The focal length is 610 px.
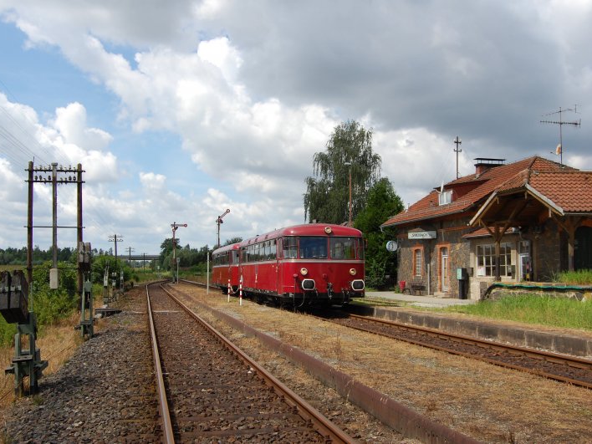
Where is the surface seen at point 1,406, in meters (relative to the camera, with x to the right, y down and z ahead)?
(-3.60, 2.26, 7.37)

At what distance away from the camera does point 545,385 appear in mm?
7747

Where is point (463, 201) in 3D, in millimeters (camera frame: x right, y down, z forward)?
(7405, -886, 26917)

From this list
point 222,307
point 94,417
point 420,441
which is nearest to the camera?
point 420,441

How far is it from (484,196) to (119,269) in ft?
105

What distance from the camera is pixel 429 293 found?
28.5 metres

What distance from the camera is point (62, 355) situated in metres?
11.8

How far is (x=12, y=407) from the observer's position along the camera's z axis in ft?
23.7

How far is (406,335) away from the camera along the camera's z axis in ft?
44.6

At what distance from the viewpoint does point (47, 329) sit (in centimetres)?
1750

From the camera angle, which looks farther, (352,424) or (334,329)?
(334,329)

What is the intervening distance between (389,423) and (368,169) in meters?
43.8

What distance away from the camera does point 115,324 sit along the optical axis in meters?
18.1

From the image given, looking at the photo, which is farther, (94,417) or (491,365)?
(491,365)

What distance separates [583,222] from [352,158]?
3229cm

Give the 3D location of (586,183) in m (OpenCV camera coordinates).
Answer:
(8.51, -1.13, 17.90)

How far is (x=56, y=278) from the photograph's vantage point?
21.1 m

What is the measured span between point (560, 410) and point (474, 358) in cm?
358

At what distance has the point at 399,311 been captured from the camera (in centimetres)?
1768

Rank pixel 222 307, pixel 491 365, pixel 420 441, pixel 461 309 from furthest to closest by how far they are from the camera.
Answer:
pixel 222 307 → pixel 461 309 → pixel 491 365 → pixel 420 441

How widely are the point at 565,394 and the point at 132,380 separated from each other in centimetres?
584

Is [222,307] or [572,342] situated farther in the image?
[222,307]

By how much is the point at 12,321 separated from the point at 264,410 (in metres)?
3.66
